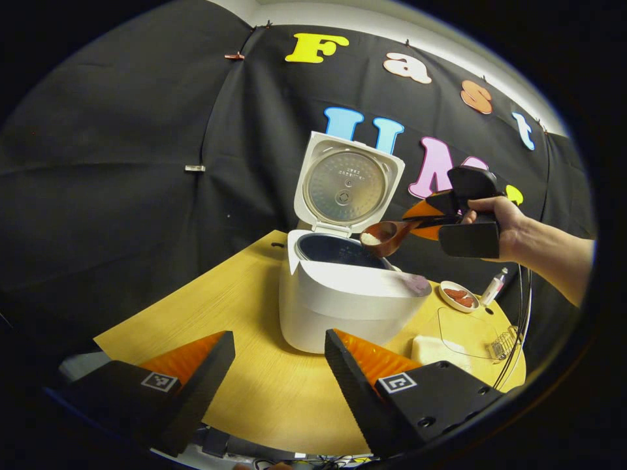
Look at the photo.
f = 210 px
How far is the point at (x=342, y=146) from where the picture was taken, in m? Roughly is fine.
~0.43 metres
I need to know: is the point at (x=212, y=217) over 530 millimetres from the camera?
Yes
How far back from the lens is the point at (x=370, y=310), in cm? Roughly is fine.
~27 centimetres
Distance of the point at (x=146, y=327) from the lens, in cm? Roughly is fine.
~24 centimetres
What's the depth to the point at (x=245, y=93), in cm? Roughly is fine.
~72 centimetres
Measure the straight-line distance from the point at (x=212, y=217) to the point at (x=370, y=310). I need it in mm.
~851 millimetres
